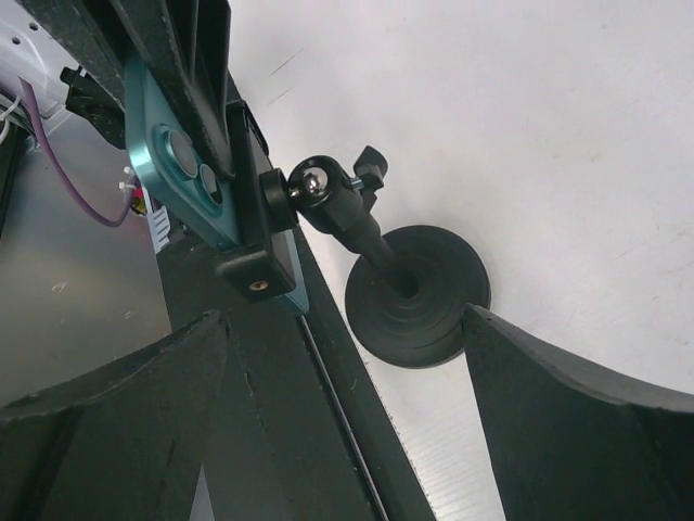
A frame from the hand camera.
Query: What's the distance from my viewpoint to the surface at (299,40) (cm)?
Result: 49 centimeters.
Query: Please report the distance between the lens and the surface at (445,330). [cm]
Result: 30 centimeters.
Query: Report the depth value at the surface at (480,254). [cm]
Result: 32 centimeters.
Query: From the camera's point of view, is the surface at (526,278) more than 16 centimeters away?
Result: Yes.
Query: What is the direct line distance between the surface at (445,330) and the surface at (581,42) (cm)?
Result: 26 centimeters.
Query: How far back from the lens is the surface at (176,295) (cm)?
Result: 43 centimeters.
